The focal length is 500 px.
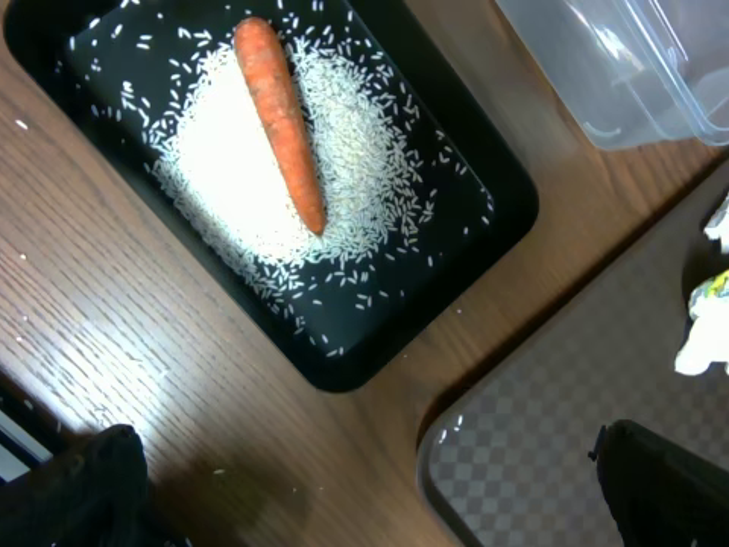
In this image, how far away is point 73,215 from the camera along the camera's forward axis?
28.7 cm

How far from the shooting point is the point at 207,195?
300 mm

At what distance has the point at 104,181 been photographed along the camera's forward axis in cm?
29.0

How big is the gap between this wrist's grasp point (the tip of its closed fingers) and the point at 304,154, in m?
0.230

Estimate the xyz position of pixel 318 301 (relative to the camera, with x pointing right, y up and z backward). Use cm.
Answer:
(-3.0, -1.8, -32.1)

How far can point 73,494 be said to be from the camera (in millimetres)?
74

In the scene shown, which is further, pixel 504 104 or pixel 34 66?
pixel 504 104

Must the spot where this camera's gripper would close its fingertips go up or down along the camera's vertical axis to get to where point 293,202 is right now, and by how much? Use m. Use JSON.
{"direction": "up", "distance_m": 0.077}

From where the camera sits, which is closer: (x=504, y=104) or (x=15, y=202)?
(x=15, y=202)

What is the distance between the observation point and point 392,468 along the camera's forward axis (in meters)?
0.341

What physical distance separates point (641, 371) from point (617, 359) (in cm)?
2.6

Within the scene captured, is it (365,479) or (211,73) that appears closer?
(211,73)

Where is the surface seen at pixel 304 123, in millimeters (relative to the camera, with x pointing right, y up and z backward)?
(-38, 95, -312)

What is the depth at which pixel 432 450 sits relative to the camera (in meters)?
0.344

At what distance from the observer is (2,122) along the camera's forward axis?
27.6cm

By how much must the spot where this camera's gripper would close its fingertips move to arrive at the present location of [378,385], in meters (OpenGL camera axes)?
(0.010, -0.042, -0.240)

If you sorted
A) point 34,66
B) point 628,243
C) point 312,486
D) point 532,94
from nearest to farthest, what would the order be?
point 34,66 → point 312,486 → point 532,94 → point 628,243

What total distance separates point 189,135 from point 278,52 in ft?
0.238

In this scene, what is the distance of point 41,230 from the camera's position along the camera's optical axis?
284 mm

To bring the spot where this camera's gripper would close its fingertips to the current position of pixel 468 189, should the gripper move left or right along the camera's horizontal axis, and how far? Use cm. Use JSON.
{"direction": "right", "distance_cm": 7.2}

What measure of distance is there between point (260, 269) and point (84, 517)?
0.780ft

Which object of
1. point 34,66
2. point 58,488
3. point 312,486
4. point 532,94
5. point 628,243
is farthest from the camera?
point 628,243

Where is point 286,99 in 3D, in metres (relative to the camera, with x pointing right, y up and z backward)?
(-0.046, 0.101, -0.287)

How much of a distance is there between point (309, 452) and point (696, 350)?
0.308 metres

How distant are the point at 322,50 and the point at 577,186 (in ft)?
0.677

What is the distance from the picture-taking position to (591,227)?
36.8 cm

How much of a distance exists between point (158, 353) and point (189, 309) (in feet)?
0.106
